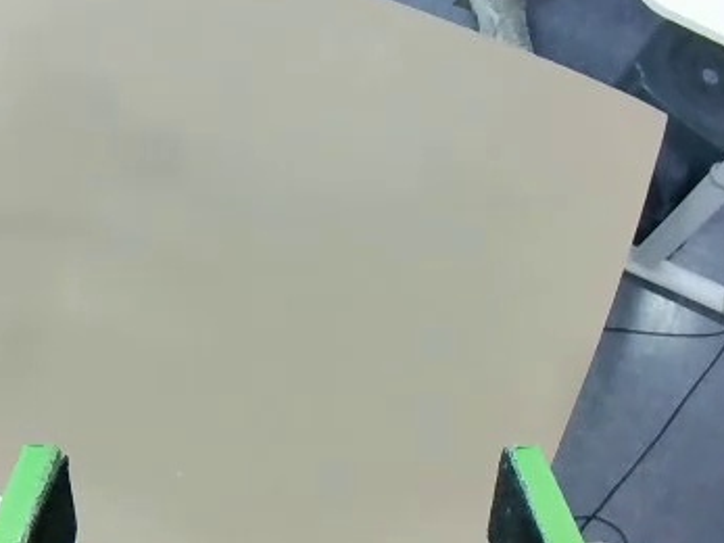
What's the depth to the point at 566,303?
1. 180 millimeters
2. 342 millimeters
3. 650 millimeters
3
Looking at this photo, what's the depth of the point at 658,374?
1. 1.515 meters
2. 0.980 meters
1
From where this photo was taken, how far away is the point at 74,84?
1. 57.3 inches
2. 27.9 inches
2
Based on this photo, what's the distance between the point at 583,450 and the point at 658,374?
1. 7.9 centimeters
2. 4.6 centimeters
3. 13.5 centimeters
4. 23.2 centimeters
4
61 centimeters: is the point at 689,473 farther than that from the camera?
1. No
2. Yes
2
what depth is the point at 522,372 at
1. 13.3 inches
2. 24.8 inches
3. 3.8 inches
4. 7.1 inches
2
